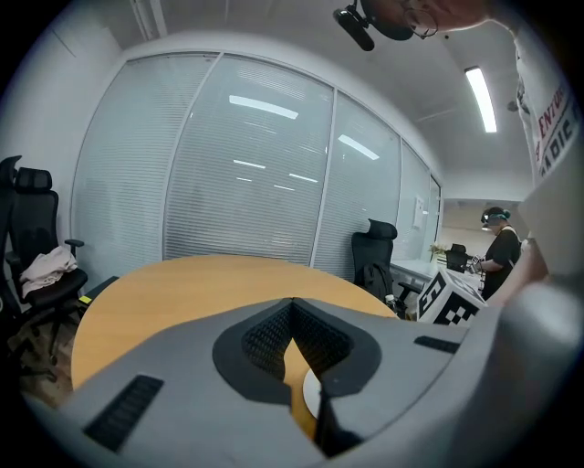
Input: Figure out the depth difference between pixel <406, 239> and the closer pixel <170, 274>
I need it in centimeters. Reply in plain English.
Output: by 109 cm
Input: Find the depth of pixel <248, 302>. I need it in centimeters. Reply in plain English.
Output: It's roughly 40 cm from the lens.
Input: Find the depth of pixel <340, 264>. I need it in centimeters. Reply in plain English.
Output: Close to 115 cm.
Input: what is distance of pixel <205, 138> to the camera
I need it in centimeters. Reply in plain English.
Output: It's roughly 70 cm from the lens.
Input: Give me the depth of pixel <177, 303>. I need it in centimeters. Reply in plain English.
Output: Its depth is about 30 cm.
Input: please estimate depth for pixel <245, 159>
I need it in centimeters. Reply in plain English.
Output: Its depth is about 80 cm.
